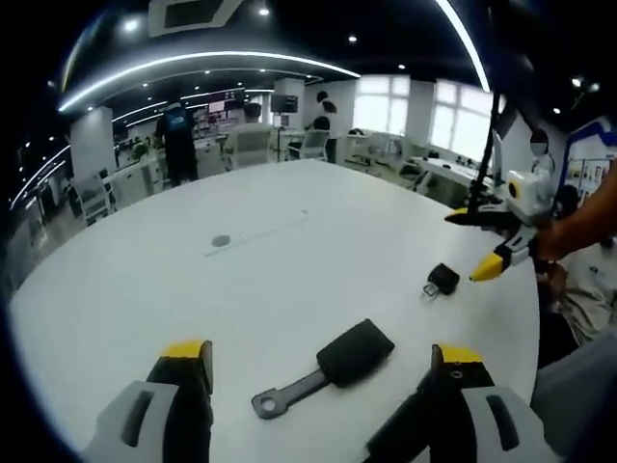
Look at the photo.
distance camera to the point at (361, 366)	178 millimeters
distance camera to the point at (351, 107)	4230 millimeters
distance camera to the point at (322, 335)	232 millimeters
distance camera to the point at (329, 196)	606 millimeters
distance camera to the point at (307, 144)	2571 millimeters
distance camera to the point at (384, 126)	3825 millimeters
